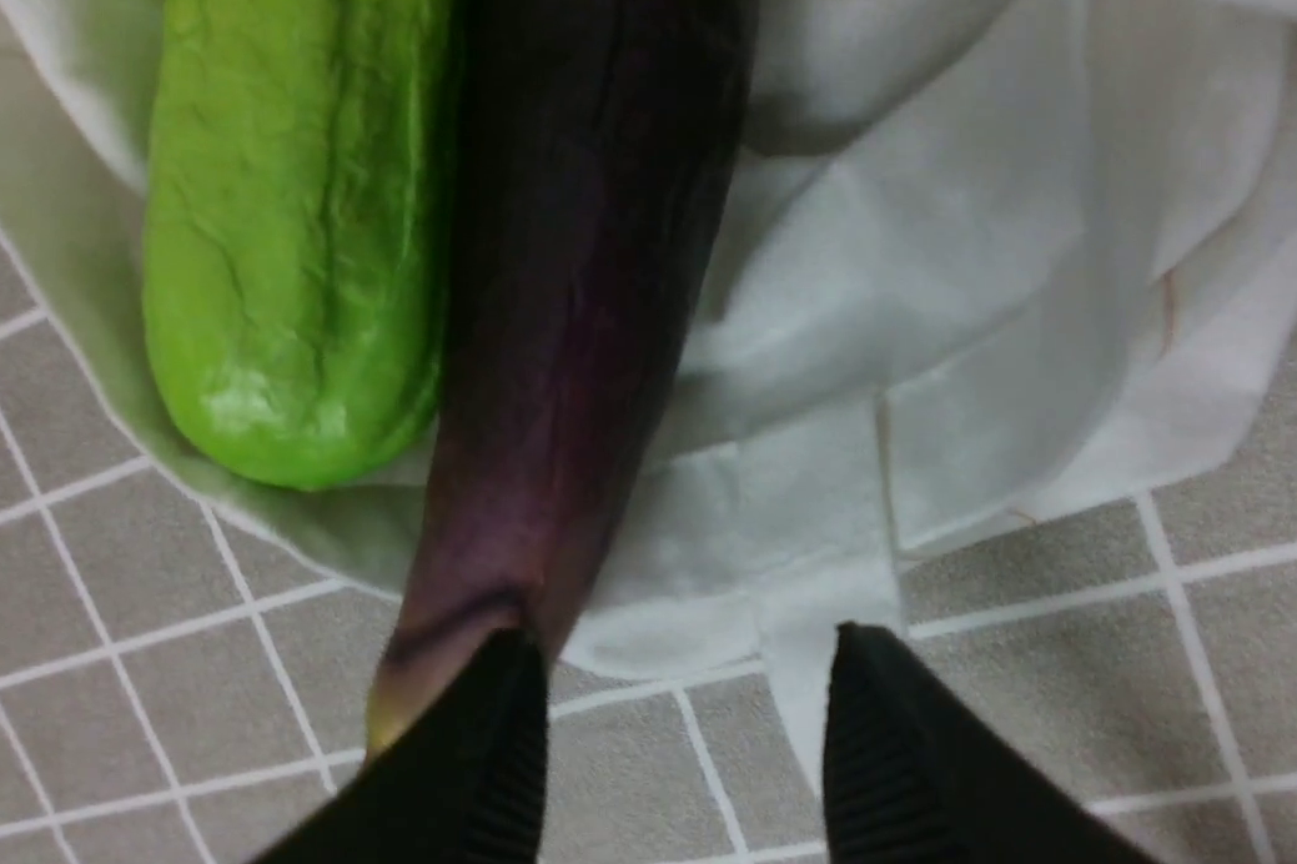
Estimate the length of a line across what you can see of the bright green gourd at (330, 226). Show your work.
Actual span ≈ 4.2 cm
Edges: (146, 215), (445, 234)
Apparent span = √((445 − 146)² + (234 − 215)²) = 300 px
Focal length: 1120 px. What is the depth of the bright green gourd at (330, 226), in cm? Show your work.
Distance = focal length × actual span / apparent span = 1120 × 4.2 / 300 = 15.7 cm
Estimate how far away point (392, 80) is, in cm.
15.0
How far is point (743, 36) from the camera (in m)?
0.160
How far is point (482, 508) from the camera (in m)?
0.157
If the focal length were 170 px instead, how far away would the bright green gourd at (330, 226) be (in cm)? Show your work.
Distance = focal length × actual span / apparent span = 170 × 4.2 / 300 = 2.4 cm
